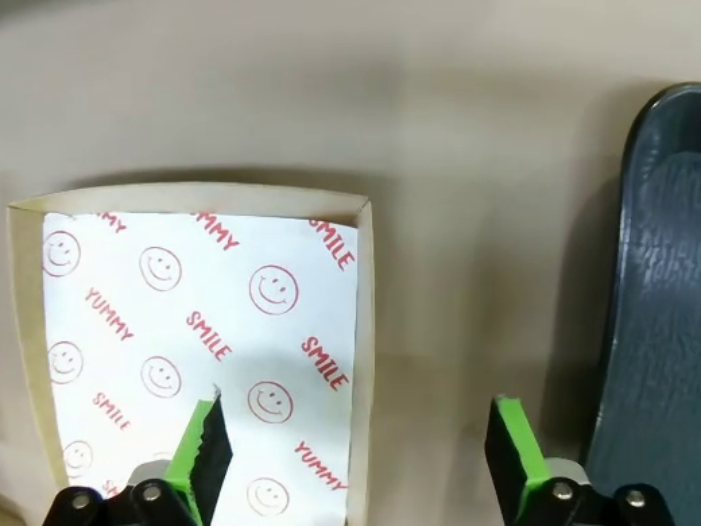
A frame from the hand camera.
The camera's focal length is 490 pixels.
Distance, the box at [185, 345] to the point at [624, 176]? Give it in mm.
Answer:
160 mm
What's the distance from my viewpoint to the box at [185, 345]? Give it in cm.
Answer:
17.8 cm
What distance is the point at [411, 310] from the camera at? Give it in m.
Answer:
0.163 m
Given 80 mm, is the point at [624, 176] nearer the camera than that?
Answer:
no
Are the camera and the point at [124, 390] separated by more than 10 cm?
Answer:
yes
